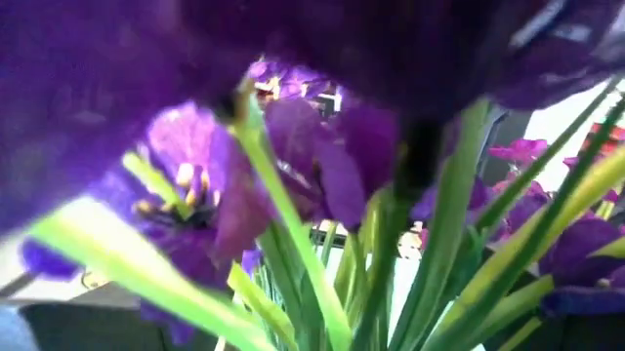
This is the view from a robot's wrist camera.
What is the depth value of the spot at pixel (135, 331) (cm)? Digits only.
5.3
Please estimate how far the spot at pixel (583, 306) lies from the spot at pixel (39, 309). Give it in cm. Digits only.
8.4
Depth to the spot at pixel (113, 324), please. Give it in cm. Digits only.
4.8
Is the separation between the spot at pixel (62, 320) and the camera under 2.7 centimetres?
nope
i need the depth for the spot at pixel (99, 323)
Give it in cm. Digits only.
4.5
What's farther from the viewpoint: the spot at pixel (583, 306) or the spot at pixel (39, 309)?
spot at pixel (583, 306)
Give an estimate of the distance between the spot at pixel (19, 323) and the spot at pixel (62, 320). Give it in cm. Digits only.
0.5
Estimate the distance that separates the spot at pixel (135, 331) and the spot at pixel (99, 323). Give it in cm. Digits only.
0.9
